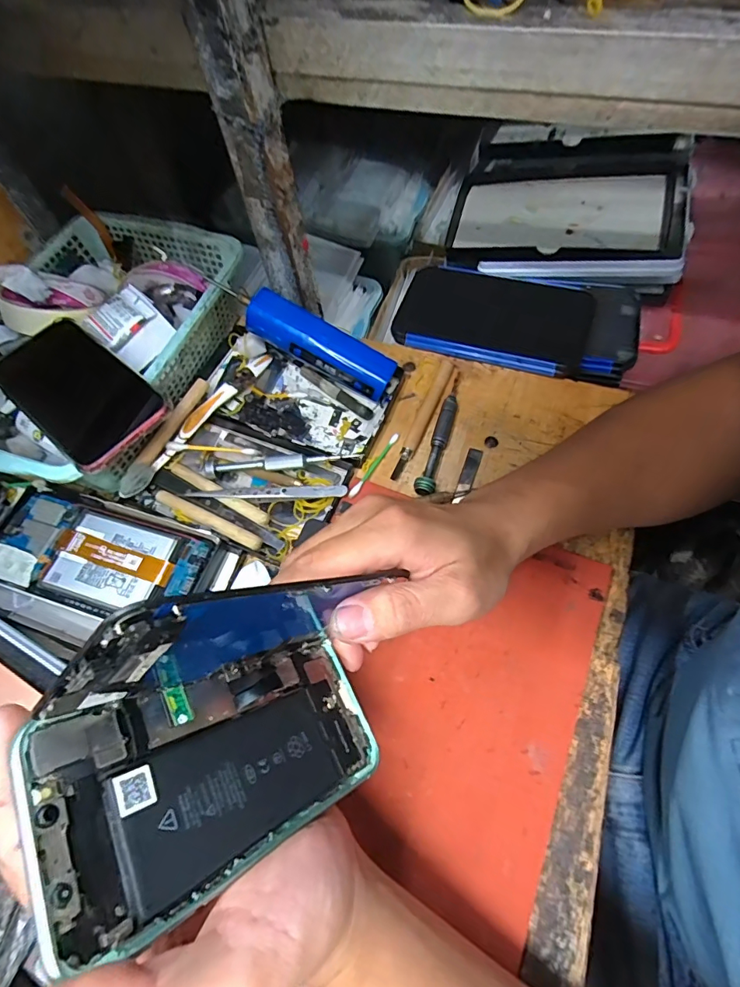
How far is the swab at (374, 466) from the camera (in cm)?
38.3
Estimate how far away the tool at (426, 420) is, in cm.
40.4
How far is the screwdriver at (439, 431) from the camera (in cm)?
38.9
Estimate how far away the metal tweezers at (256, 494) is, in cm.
36.9
